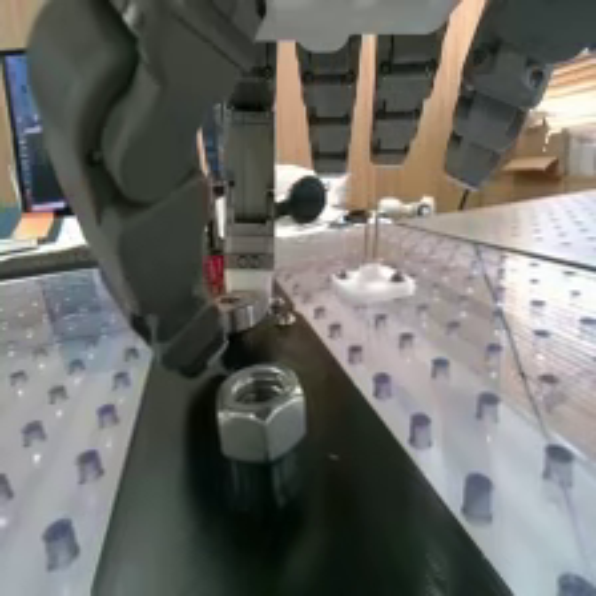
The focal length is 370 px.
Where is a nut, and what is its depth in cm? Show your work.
Position in the image: (262, 411)
Opposite edges: (219, 413), (304, 413)
Size in pixels = 304 - 219 = 85 px
Real size ~ 1.8 cm
Depth = focal length * real size / size in pixels = 370 * 1.8 / 85 = 7.8 cm
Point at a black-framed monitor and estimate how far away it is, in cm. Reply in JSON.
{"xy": [41, 190], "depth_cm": 93.6}
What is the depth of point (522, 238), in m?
0.314
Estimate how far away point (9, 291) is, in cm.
33.0
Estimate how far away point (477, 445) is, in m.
0.099
